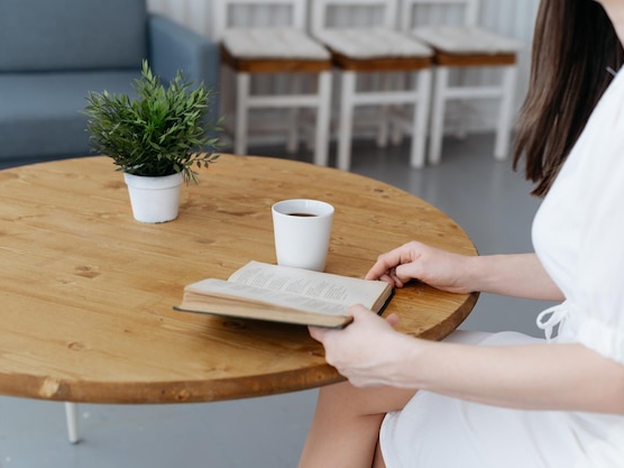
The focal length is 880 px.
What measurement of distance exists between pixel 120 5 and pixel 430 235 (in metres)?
2.33

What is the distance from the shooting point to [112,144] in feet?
4.42

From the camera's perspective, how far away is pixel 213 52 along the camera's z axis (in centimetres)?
296

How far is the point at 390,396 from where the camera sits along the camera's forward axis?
4.00ft

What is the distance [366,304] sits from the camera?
107 cm

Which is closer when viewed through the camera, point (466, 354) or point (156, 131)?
point (466, 354)

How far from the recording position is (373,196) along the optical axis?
62.0 inches

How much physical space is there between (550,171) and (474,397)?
515mm

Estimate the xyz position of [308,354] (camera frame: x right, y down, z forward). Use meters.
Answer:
(0.00, 0.14, 1.00)

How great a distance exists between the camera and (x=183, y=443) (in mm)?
1859

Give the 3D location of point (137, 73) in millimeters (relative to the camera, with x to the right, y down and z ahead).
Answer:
(-657, -604, 3304)

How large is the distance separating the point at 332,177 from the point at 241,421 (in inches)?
24.5

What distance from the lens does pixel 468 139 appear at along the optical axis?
14.5ft

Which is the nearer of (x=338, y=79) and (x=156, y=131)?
(x=156, y=131)

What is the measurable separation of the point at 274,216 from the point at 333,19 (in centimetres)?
307

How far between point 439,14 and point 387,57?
0.80m

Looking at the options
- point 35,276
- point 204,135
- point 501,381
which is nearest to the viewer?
point 501,381

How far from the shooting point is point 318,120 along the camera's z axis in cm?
371

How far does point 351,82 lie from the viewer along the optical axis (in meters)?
3.68

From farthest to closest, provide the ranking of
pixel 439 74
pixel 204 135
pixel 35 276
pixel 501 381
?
pixel 439 74 > pixel 204 135 > pixel 35 276 > pixel 501 381

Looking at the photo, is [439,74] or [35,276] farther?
[439,74]

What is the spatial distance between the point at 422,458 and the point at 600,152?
1.52 ft

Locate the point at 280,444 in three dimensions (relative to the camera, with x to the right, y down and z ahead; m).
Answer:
(-0.07, 0.45, 1.88)
